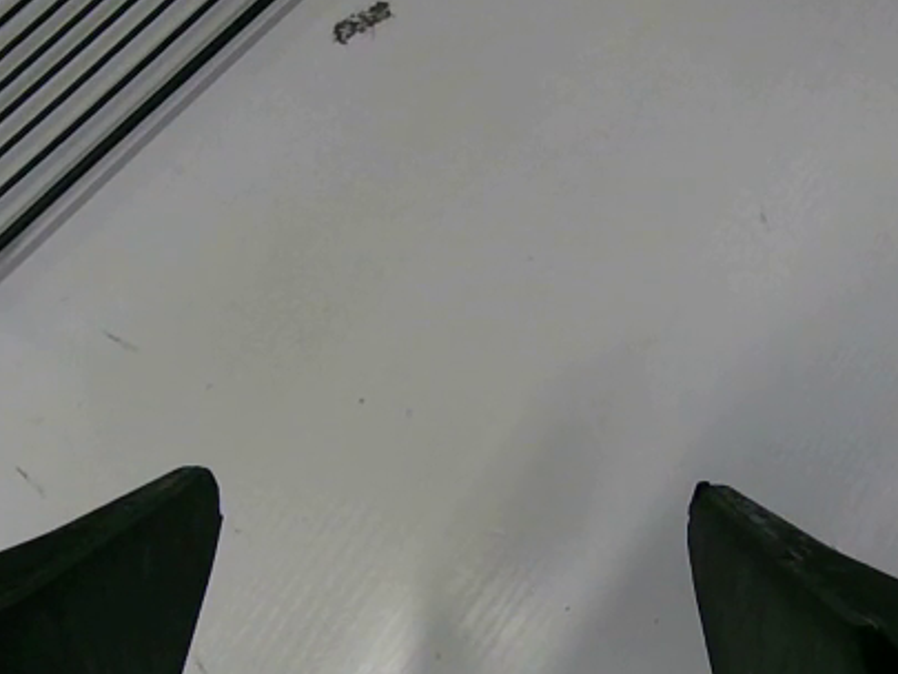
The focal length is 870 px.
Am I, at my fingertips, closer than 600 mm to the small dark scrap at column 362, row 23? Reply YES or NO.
YES
